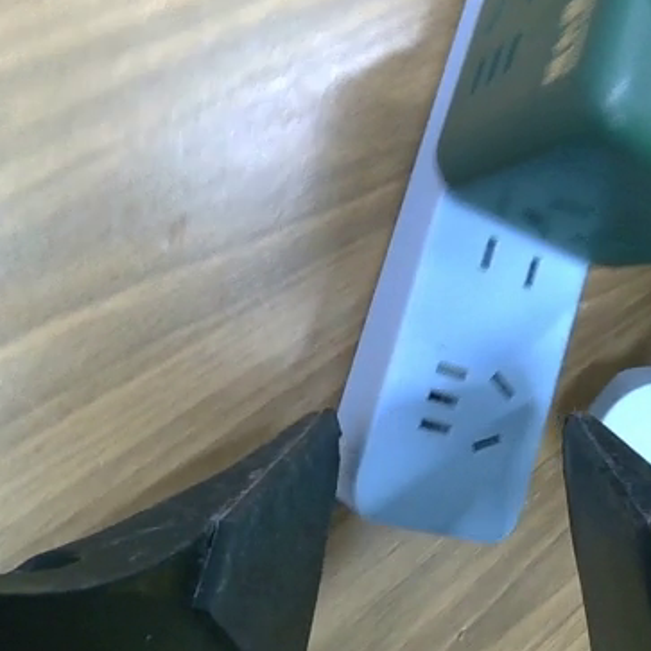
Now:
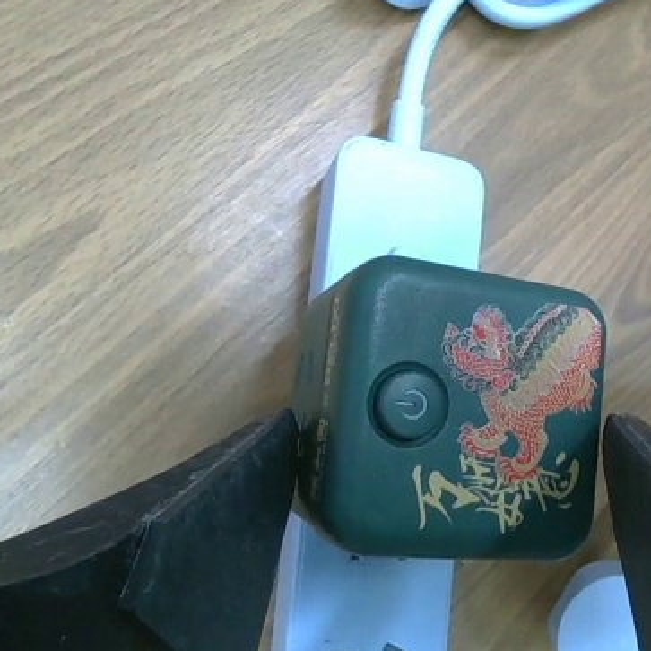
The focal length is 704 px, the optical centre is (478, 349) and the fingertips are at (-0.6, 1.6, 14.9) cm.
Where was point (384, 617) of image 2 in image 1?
[502, 337]
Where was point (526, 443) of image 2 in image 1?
out of view
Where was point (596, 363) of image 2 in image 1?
out of view
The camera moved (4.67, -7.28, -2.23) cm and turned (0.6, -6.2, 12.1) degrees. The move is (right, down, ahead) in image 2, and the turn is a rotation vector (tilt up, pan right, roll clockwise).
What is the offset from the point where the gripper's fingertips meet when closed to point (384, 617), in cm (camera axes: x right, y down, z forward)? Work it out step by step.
Same point in image 1: (502, 337)
Lens distortion: small
With the camera's turn undone = (502, 337) rotated by (-0.6, 6.2, -12.1) degrees = (576, 331)
Parallax in y = 331 - 617 = -286 px
Pixels from centre = 331 - 349 = -18 px
Depth = (focal length * move down - pixels from centre * move ahead) / parallax = (704 * (-7.28) - (-18) * (-2.23)) / (-286) = (-5125.12 - 40.14) / (-286) = -5165.26 / (-286) = 18.1 cm
Right of the camera = (x - centre x) * depth / focal length = (384 - 478) * 18.1 / 704 = -2.4 cm
Down from the camera = (y - centre y) * depth / focal length = (617 - 349) * 18.1 / 704 = 6.9 cm
Offset = (right, down, depth) - fingertips = (-2.4, 6.9, 18.1) - (-0.6, 1.6, 14.9) = (-1.8, 5.3, 3.2) cm
Is that point where the fingertips would close? no
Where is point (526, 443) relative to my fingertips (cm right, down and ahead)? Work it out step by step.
Same point in image 1: out of view, so can't triangulate
Depth: about 13.6 cm
Right of the camera = (x - centre x) * depth / focal length = (526 - 478) * 13.6 / 704 = 0.9 cm
Down from the camera = (y - centre y) * depth / focal length = (443 - 349) * 13.6 / 704 = 1.8 cm
Offset = (right, down, depth) - fingertips = (0.9, 1.8, 13.6) - (-0.6, 1.6, 14.9) = (1.5, 0.2, -1.3) cm
Is that point where the fingertips would close? yes
